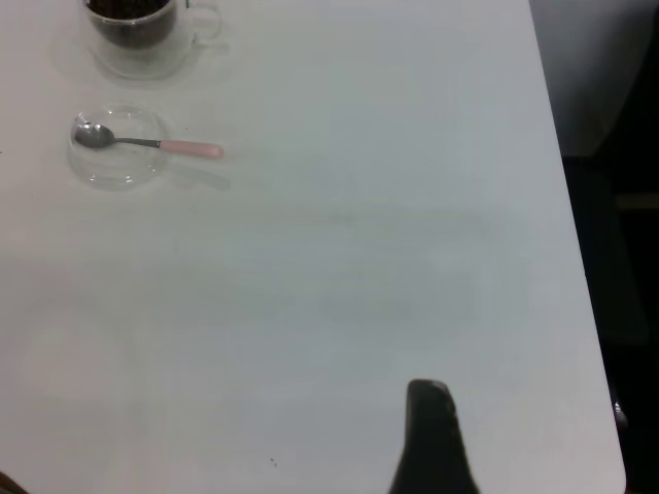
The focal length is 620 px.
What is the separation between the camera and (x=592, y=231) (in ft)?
2.211

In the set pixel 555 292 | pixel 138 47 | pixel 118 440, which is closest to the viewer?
pixel 118 440

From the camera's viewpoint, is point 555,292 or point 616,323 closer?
point 555,292

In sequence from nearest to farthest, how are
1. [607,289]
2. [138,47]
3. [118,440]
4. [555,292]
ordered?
[118,440] < [555,292] < [138,47] < [607,289]

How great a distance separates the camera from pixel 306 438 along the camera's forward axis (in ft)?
1.462

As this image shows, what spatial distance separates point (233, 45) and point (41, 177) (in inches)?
8.71

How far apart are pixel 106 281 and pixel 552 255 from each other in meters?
0.364

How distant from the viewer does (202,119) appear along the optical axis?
574mm

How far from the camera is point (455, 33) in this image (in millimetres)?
643

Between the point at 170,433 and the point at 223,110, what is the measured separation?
0.963ft

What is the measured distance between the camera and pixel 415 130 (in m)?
0.582

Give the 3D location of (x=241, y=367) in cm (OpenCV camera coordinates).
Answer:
(-6.2, 8.6, 46.7)

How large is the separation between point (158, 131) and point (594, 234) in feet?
1.504

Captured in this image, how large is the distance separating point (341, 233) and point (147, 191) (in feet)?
0.553

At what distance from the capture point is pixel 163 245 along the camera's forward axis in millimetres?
512

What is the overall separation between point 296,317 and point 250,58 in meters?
0.275

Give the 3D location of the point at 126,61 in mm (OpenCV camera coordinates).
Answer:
(-185, -179, 590)

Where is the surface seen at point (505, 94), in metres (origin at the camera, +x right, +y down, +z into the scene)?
(0.175, -0.153, 0.609)

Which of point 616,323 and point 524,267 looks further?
point 616,323

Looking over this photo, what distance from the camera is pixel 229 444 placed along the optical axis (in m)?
0.441

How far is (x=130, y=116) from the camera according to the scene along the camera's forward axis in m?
0.571

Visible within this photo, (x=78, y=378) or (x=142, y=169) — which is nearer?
(x=78, y=378)

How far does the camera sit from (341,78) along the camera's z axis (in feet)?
1.989
